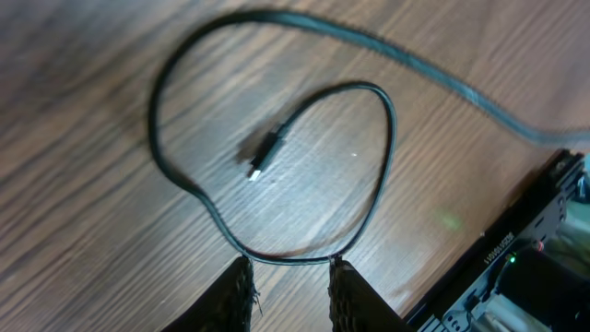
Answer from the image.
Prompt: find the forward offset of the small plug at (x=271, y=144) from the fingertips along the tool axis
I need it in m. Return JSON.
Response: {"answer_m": 0.096}

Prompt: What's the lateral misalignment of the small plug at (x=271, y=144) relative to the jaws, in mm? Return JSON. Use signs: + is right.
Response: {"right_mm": -14}

